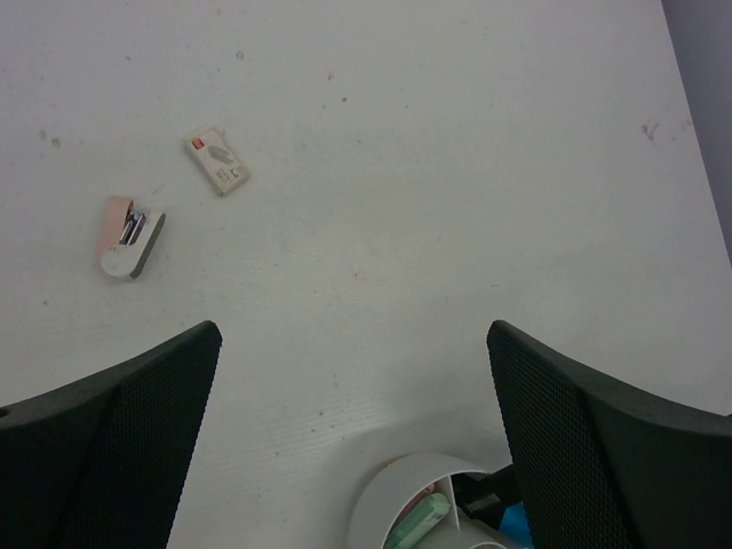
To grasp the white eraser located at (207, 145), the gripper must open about three centimetres.
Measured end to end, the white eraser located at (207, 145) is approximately six centimetres.
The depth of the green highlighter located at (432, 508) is thirty-three centimetres.
